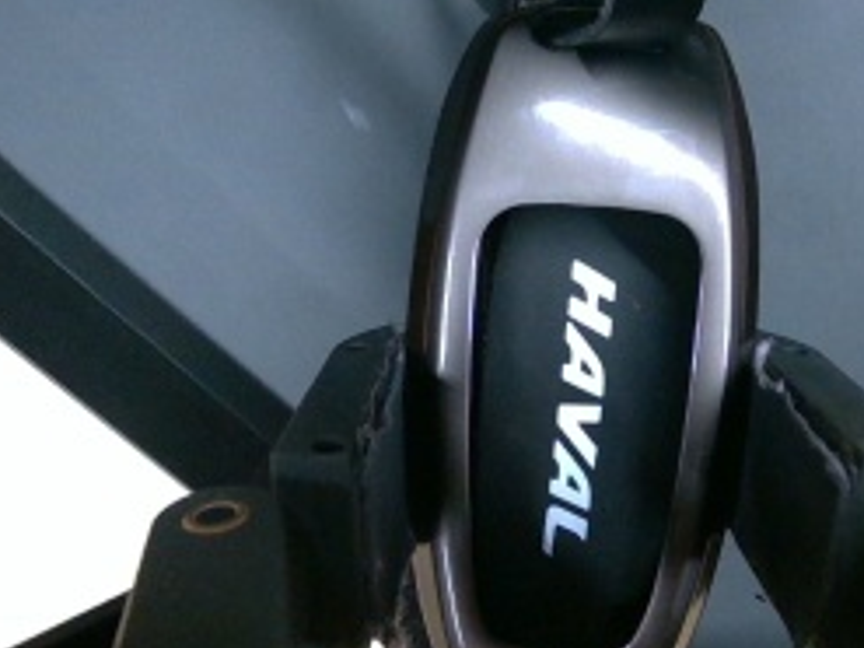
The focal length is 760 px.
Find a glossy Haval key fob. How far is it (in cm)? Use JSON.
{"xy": [582, 299], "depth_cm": 8.0}
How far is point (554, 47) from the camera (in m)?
0.078
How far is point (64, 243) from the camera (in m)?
0.137
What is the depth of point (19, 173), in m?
0.133
